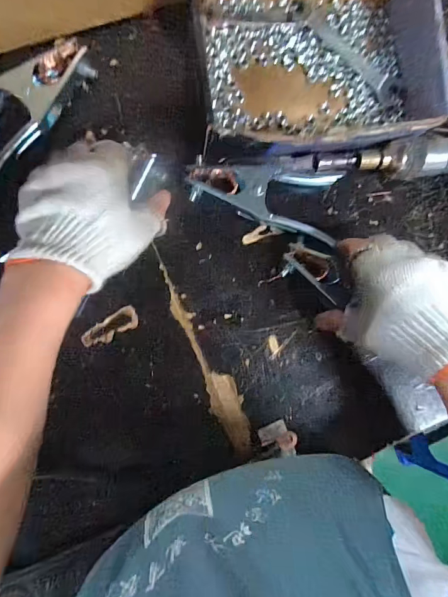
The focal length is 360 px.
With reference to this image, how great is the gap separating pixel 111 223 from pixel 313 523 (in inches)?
10.39

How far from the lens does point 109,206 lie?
0.271 m

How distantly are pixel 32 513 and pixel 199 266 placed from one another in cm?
28.4

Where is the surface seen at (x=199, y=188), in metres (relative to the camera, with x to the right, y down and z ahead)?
(-0.025, -0.110, 0.357)

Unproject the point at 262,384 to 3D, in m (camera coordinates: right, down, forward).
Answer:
(0.040, 0.091, 0.379)

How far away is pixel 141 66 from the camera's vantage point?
1.221 ft

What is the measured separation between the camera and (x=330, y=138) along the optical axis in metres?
0.344

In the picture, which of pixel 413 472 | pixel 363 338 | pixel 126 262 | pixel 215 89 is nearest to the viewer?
pixel 126 262

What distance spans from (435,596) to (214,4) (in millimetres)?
515

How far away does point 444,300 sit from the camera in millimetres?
297

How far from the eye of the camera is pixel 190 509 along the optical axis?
278 millimetres

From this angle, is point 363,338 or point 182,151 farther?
point 182,151

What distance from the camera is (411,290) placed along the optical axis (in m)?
0.297

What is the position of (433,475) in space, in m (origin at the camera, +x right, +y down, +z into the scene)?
(0.245, 0.208, 0.428)

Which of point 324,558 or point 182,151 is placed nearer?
point 324,558

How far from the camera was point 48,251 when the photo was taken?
0.247 m

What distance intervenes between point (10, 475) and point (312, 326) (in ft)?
0.968

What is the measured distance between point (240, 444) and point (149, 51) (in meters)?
0.419

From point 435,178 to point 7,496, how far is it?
496mm

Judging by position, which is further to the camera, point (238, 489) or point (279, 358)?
point (279, 358)

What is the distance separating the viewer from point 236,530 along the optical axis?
25.3 centimetres

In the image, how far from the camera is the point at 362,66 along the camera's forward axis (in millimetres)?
404

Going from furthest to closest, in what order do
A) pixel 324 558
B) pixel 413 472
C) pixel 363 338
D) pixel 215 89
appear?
pixel 413 472 → pixel 215 89 → pixel 363 338 → pixel 324 558
